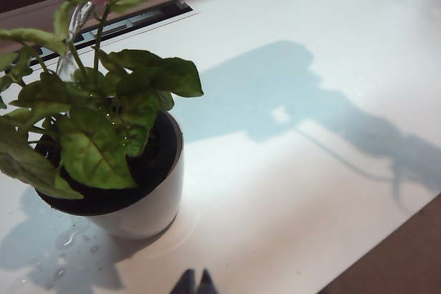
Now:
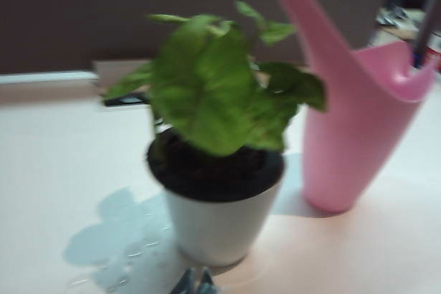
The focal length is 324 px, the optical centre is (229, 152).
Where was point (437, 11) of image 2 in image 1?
out of view
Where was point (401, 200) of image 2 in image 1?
[324, 121]
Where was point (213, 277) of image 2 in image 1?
[145, 248]
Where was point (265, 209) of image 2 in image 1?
[171, 190]
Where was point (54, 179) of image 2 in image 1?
out of view
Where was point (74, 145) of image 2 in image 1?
out of view
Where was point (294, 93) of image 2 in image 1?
[156, 88]
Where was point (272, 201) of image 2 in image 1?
[178, 179]
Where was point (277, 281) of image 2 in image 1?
[205, 237]
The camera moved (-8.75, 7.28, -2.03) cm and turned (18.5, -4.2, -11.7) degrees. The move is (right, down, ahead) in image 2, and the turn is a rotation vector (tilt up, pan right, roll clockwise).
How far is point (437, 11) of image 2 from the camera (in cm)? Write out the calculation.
Match in image 1: out of view, so can't triangulate
Estimated depth ≈ 92.2 cm
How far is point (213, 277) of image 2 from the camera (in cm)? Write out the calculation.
Match in image 1: (145, 248)
Lens distortion: small
Without the rotation = (145, 248) rotated by (-18.5, 4.2, 11.7) degrees = (127, 354)
Disparity in x = 127 − 213 = -86 px
Pixels from centre = 127 − 229 = -102 px
Depth = (focal length × move right − pixels from centre × move ahead) ÷ disparity = (324 × (-8.75) − (-102) × (-2.03)) ÷ (-86) = (-2835 − 207.06) ÷ (-86) = -3042.06 ÷ (-86) = 35.4 cm
